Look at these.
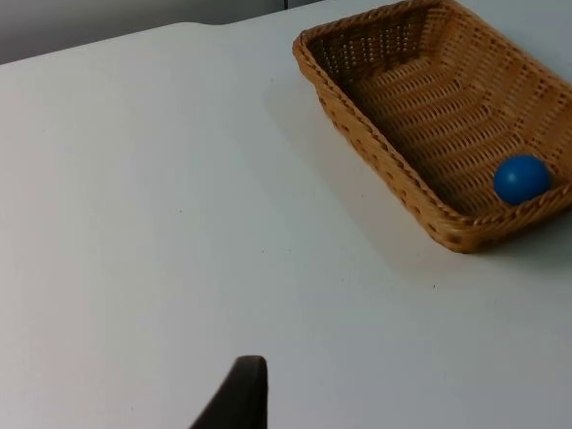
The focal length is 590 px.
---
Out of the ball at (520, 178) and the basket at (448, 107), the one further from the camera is the basket.
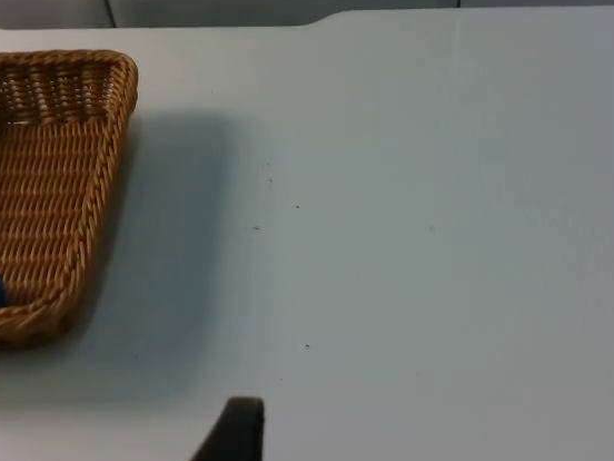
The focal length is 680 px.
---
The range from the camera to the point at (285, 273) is 49.5 cm.
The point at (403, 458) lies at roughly 39.0 cm from the camera.
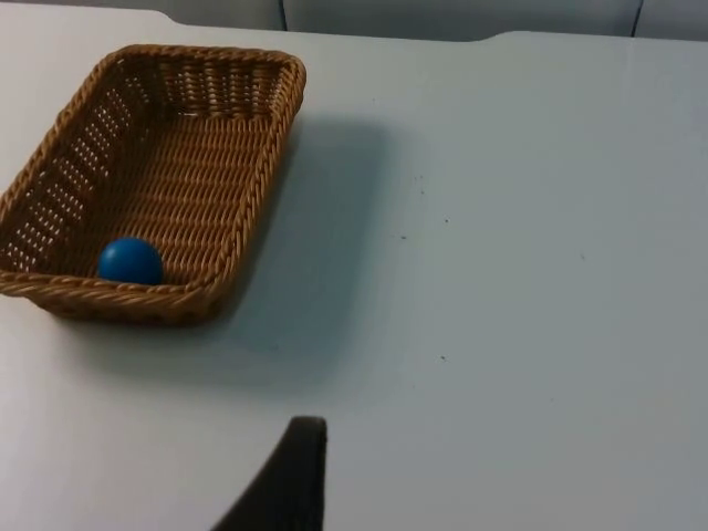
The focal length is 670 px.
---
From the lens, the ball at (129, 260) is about 47.8 cm away.
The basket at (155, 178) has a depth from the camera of 59.1 cm.
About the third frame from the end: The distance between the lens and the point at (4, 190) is 55.3 cm.
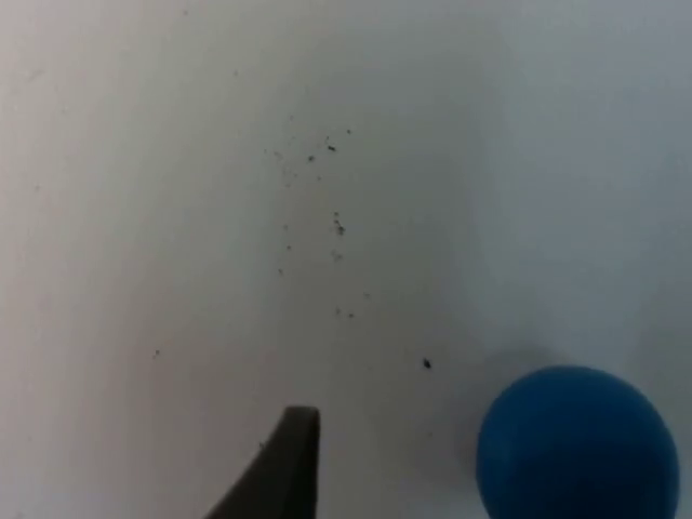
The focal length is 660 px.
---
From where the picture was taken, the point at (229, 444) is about 17.5 cm away.
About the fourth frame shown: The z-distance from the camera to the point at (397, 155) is 17.6 cm.
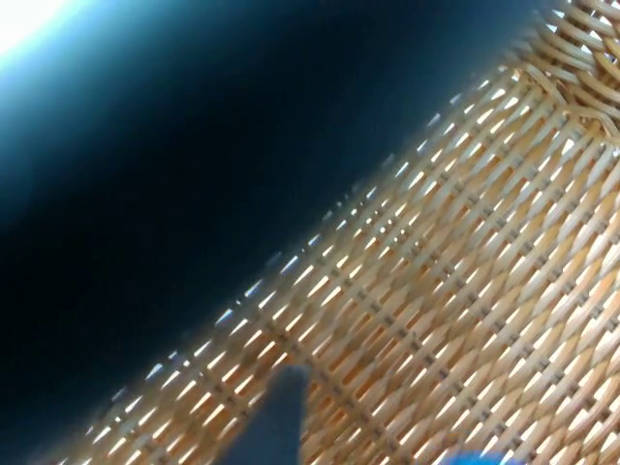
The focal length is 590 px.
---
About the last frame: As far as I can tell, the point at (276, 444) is 8.5 cm from the camera.
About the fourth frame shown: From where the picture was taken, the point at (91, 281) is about 17.6 cm away.
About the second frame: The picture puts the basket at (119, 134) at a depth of 53.0 cm.
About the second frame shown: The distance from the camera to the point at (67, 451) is 40.7 cm.
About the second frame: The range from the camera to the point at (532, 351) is 43.5 cm.
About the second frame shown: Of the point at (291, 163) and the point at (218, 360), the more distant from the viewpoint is the point at (291, 163).
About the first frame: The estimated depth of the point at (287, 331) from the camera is 43.8 cm.
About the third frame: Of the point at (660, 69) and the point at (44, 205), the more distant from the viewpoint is the point at (660, 69).
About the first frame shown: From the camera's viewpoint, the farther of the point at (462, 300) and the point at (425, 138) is the point at (425, 138).
